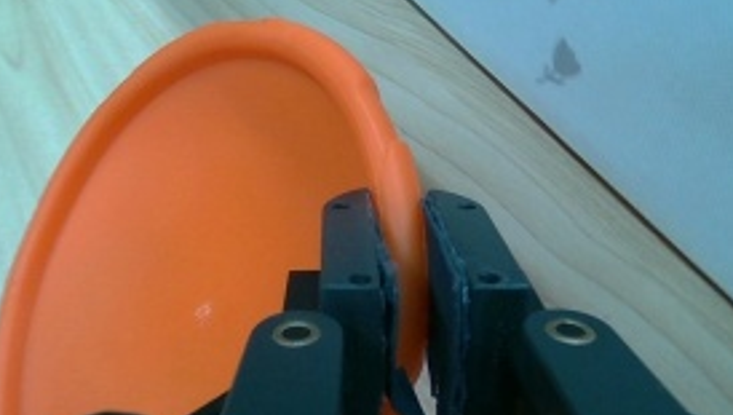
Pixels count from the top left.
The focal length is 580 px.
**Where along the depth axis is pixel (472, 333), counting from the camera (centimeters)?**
around 7.6 cm

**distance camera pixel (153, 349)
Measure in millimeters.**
around 167 mm

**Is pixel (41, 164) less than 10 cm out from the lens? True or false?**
false

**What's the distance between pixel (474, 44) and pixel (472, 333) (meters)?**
around 0.159 m

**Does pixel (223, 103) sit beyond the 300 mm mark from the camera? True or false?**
false

